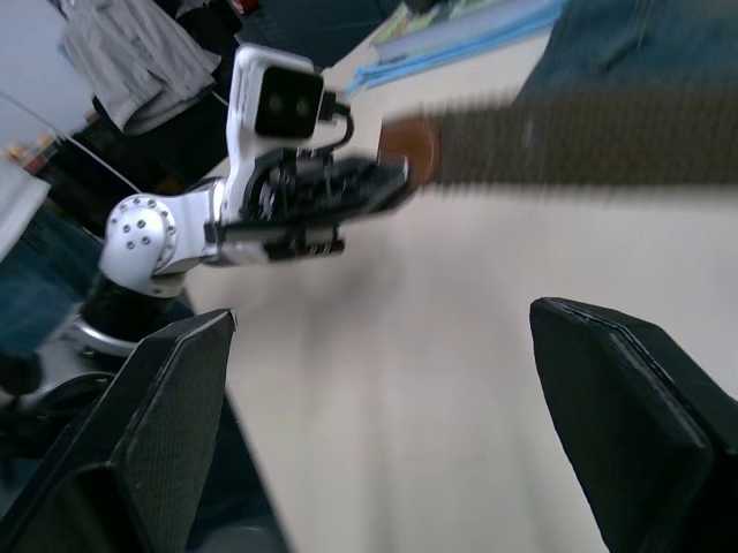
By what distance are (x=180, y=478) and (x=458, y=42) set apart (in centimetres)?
59.5

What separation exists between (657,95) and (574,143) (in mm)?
25

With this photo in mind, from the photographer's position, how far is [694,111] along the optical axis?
12.4 centimetres

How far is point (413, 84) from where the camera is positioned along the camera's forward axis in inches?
22.50

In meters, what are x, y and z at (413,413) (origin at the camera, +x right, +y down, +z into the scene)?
(0.026, 0.081, 0.262)

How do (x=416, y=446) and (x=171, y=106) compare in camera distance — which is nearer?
(x=416, y=446)

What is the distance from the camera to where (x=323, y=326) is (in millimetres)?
354

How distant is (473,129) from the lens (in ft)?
0.549

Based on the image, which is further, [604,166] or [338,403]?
[338,403]

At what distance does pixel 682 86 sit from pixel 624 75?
0.812 ft

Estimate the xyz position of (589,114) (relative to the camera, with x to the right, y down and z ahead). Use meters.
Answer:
(0.068, -0.049, 0.138)

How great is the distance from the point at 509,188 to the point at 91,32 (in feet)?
4.220

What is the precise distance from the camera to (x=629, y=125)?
5.20 inches

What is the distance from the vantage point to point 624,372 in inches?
2.55

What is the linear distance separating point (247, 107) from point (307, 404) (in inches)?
7.68

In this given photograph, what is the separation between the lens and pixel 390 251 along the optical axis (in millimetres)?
365

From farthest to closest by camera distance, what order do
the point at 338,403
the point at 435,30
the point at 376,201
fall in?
1. the point at 435,30
2. the point at 338,403
3. the point at 376,201

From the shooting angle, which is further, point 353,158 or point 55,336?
point 55,336

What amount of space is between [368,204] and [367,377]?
0.136m

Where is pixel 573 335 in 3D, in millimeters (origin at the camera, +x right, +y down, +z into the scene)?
(37, 11, 80)

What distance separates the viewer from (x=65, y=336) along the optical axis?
33.3cm

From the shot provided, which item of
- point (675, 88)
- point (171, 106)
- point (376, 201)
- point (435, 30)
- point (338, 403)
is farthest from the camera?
point (171, 106)

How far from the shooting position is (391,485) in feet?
0.787
